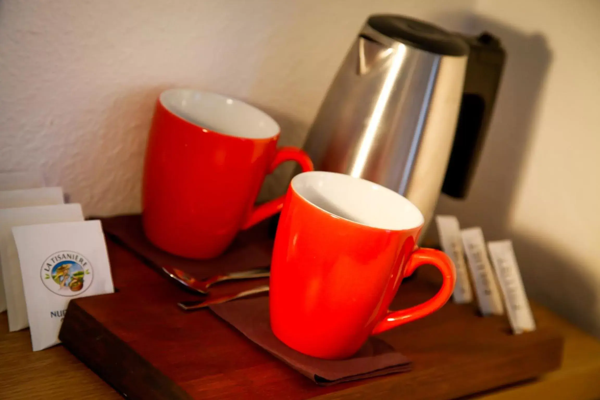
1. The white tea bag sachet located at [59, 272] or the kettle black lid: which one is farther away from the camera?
the kettle black lid
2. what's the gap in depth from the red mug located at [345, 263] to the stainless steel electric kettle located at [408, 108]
10.7 cm
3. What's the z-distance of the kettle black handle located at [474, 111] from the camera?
67.4 cm
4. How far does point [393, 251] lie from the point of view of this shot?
50.2 cm
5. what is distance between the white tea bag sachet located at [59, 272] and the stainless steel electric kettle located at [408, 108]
25.5 cm
